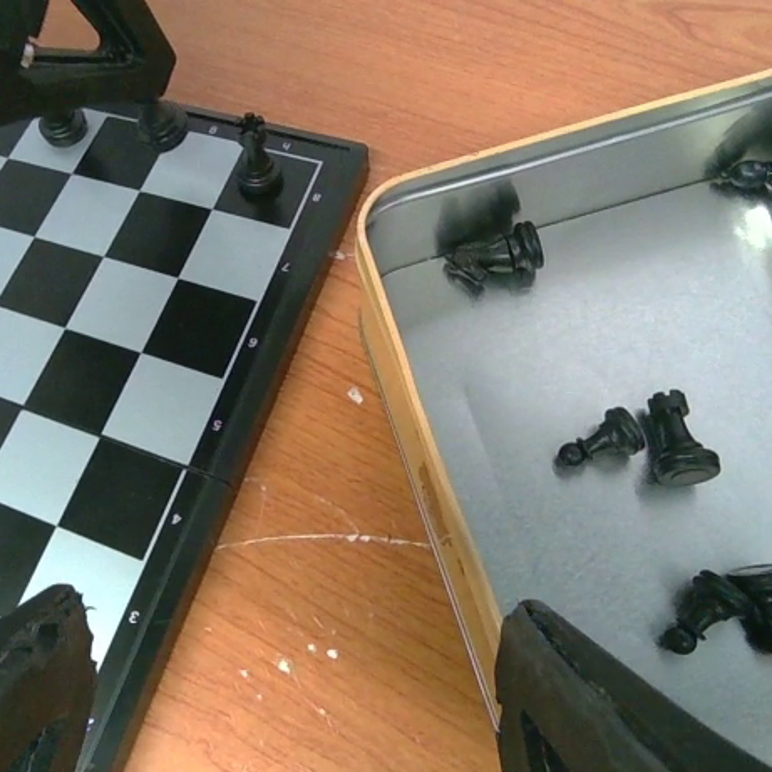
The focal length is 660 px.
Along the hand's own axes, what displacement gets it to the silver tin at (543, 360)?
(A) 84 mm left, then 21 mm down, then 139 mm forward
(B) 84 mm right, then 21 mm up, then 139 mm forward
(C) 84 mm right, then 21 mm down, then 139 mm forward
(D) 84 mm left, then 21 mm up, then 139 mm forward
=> (C)
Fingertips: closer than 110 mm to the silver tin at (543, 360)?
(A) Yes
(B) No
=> (B)
